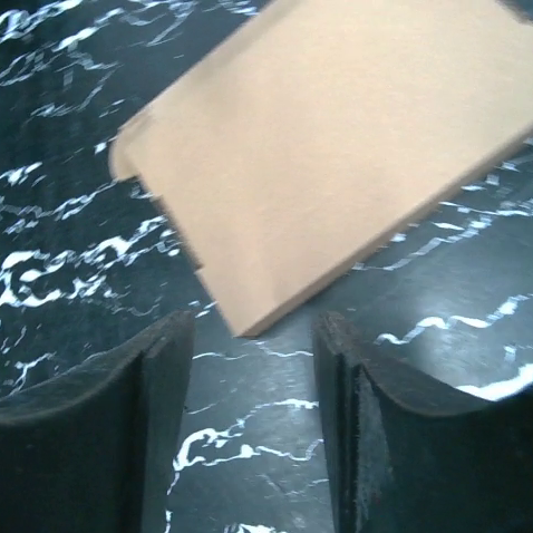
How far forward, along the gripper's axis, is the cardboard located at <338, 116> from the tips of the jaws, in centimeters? Approx. 11.7 cm.
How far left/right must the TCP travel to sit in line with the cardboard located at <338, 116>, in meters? Right by 0.042 m.
